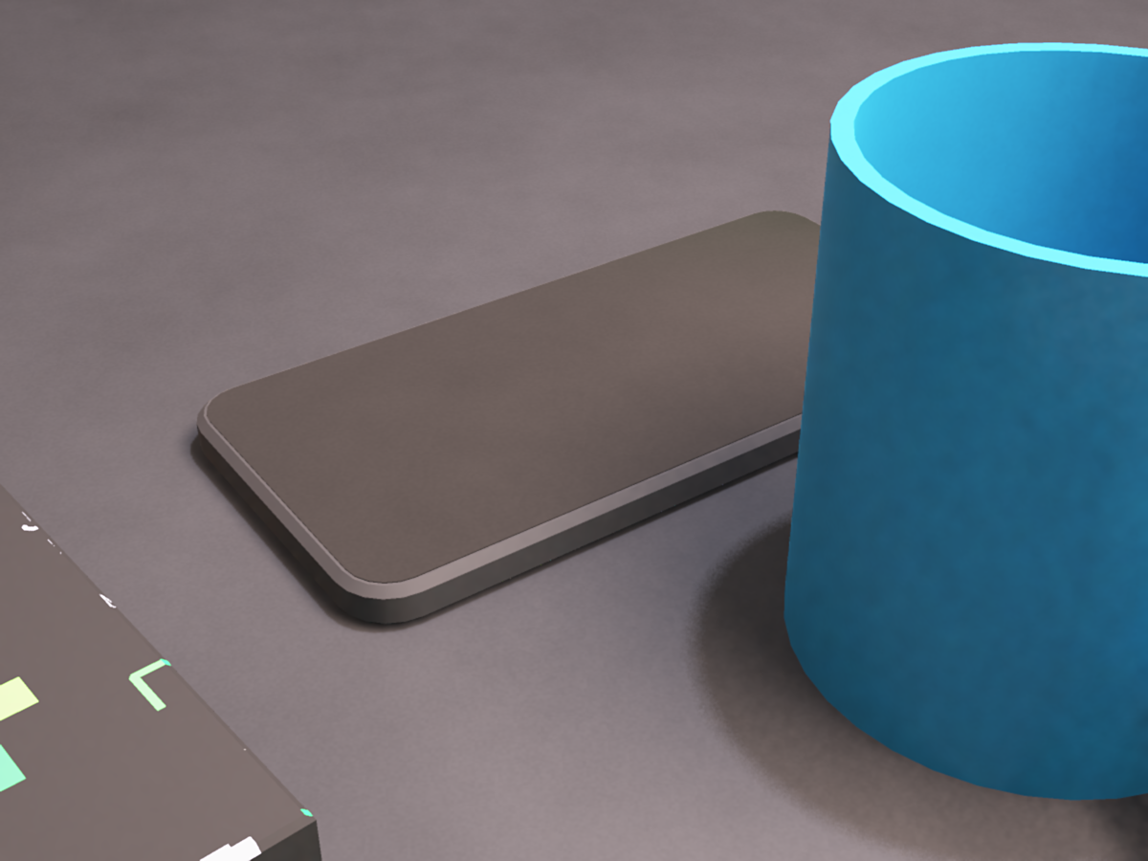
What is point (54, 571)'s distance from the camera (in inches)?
7.67

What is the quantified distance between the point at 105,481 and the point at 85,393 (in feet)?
0.104

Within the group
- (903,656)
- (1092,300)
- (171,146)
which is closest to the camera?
(1092,300)

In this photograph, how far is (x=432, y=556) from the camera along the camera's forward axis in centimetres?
24.6

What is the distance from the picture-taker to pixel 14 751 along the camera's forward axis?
0.169m

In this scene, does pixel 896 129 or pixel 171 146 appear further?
pixel 171 146

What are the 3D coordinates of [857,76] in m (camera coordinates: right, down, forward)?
(0.082, -0.103, 0.443)

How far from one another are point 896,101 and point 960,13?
290 mm

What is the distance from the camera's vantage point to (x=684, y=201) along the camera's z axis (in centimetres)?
37.4

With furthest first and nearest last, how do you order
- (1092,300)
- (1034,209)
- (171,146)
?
(171,146), (1034,209), (1092,300)

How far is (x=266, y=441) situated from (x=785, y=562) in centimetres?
9.4

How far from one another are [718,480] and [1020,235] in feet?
0.219

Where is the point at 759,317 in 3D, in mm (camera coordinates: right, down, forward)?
(37, -23, 310)

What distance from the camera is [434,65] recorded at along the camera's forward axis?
45.0cm

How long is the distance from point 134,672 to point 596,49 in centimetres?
32.1

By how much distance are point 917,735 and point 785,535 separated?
0.054m

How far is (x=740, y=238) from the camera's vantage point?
339 millimetres

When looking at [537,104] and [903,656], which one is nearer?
[903,656]

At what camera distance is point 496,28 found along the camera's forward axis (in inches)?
18.77

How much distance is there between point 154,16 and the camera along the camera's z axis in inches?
19.13

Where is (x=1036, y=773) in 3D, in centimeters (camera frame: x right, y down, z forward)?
(6.4, 4.7, 21.2)

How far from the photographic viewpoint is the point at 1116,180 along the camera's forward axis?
9.30 inches
